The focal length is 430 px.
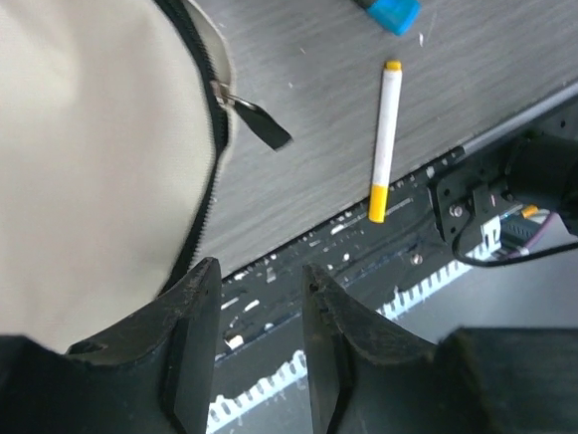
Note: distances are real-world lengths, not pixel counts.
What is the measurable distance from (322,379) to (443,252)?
34.6 centimetres

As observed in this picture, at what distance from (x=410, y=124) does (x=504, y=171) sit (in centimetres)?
11.3

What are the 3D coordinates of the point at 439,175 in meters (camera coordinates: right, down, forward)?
(0.129, -0.035, 0.376)

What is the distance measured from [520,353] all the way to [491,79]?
38.9cm

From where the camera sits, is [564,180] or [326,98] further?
[564,180]

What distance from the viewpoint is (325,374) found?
8.6cm

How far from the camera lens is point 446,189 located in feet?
1.243

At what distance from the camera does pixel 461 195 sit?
15.24 inches

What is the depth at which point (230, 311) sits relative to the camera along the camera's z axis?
13.04 inches

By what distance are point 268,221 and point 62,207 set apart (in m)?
0.140

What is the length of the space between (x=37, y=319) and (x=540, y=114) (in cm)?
44.8

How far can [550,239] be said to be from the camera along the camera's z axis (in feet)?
1.570

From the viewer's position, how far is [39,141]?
229 mm

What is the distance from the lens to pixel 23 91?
0.218 meters

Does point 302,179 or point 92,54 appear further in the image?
point 302,179

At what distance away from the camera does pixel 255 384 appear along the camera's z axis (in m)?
0.362

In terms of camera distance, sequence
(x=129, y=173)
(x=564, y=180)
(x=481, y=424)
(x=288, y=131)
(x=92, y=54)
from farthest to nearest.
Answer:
(x=564, y=180), (x=288, y=131), (x=129, y=173), (x=92, y=54), (x=481, y=424)

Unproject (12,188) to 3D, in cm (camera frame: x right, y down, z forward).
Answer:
(-15.5, -1.6, 23.1)

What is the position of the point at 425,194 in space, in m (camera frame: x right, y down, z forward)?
(0.118, -0.019, 0.380)

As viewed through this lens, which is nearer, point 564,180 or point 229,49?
point 229,49

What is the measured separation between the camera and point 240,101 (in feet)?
0.916

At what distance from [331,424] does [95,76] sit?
21.9cm

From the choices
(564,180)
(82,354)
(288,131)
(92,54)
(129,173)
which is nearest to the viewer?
(82,354)
